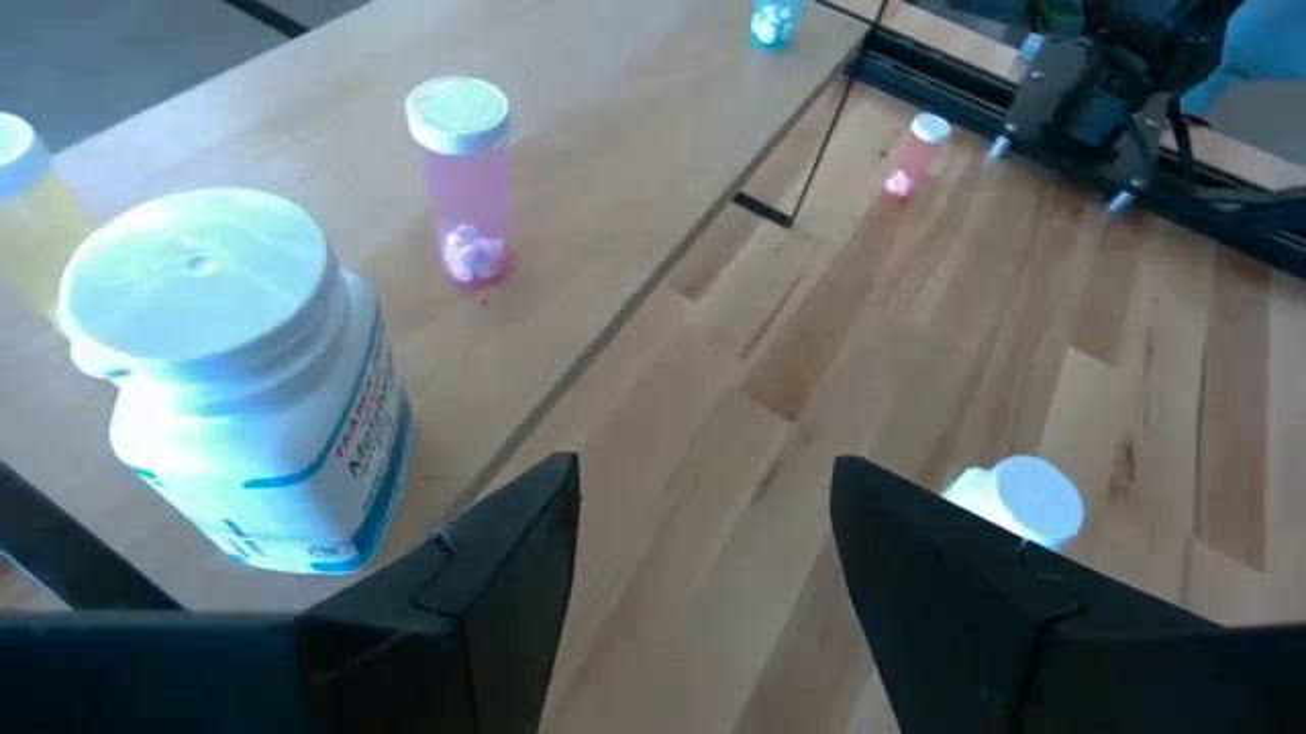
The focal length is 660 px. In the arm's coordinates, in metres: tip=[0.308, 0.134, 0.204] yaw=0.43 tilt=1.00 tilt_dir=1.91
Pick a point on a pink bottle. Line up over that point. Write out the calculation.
Pink bottle: at (460, 121)
Spot straight below the gripper: (617, 720)
Offset right in the picture ≈ -0.061 m
Offset up in the picture ≈ 0.106 m
Picture right, in the arm's axes = (cos(yaw), sin(yaw)) = (cos(0.43), sin(0.43)) = (0.909, 0.417)
Picture up, in the arm's axes = (-sin(yaw), cos(yaw)) = (-0.417, 0.909)
Move = offset right · picture right + offset up · picture up = -0.061 · (0.909, 0.417) + 0.106 · (-0.417, 0.909) = (-0.100, 0.071) m
New position = tip + move = (0.308, 0.134) + (-0.100, 0.071) = (0.208, 0.205) m
Distance to move = √((-0.100)² + 0.071²) = 0.123 m
Lined up before moving (within 0.02 m)? 0.123 ≥ 0.02, so no
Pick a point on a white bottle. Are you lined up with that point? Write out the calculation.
White bottle: at (219, 317)
Spot straight below the gripper: (617, 720)
Offset right in the picture ≈ -0.081 m
Offset up in the picture ≈ 0.018 m
Picture right, in the arm's axes = (cos(yaw), sin(yaw)) = (cos(0.43), sin(0.43)) = (0.909, 0.417)
Picture up, in the arm's axes = (-sin(yaw), cos(yaw)) = (-0.417, 0.909)
Move = offset right · picture right + offset up · picture up = -0.081 · (0.909, 0.417) + 0.018 · (-0.417, 0.909) = (-0.081, -0.017) m
New position = tip + move = (0.308, 0.134) + (-0.081, -0.017) = (0.227, 0.117) m
Distance to move = √((-0.081)² + (-0.017)²) = 0.083 m
Lined up (within 0.02 m)? 0.083 ≥ 0.02, so no
